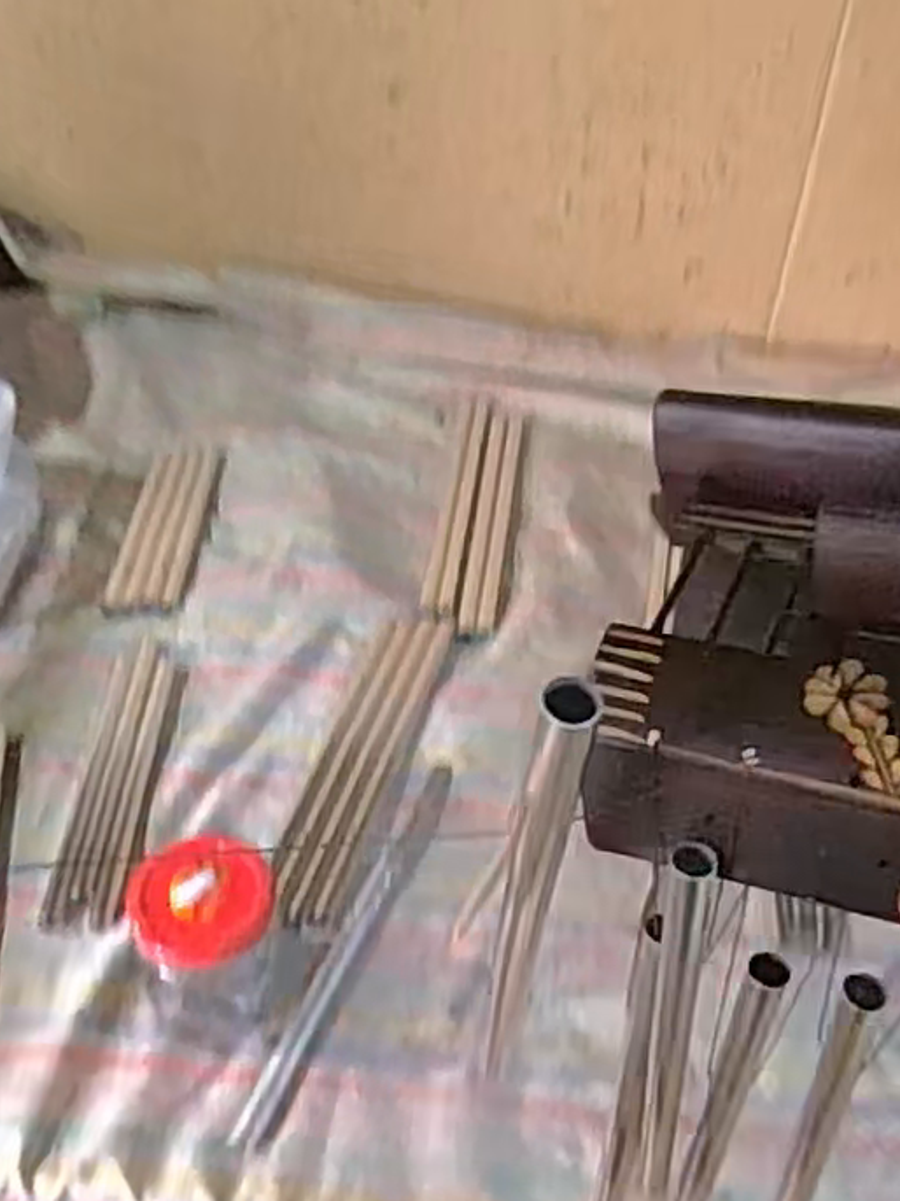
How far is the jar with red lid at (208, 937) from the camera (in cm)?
55.4
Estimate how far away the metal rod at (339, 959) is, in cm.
61.5
